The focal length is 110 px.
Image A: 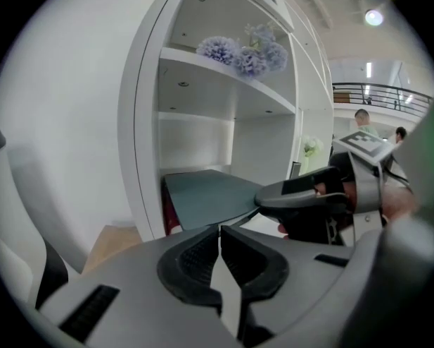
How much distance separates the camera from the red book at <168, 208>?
~6.3 inches
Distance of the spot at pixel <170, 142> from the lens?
~11.8 inches
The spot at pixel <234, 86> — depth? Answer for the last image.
~4.7 inches
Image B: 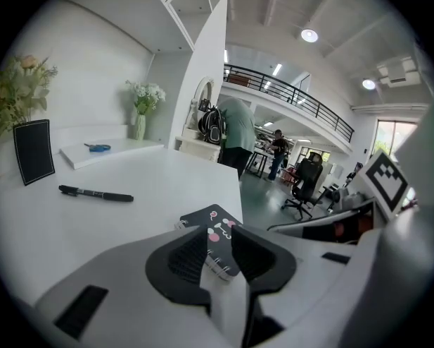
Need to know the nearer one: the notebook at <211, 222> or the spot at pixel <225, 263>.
the spot at pixel <225, 263>
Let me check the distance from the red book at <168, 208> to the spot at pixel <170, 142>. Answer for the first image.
~8.4 inches
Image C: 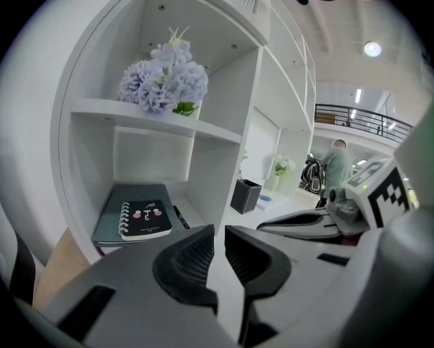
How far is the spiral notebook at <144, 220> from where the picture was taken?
~6.2 inches
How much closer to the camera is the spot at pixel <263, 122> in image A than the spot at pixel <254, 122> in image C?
11.8 inches
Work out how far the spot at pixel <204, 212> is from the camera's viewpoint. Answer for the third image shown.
~11.9 inches
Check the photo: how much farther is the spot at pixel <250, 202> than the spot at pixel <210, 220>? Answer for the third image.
~5.1 inches
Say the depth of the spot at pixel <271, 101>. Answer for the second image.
~127.6 inches
